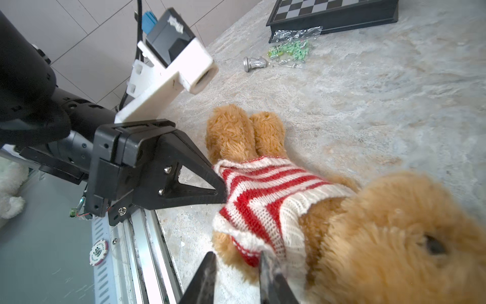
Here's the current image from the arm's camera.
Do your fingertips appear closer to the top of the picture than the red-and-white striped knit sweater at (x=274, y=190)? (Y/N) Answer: N.
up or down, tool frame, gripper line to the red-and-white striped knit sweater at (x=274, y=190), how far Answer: Nudge it 3 mm up.
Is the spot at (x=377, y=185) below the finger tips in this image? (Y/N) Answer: N.
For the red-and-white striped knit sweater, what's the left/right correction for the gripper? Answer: Should be 36 mm right.
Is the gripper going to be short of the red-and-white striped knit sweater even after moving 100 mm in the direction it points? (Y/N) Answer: N
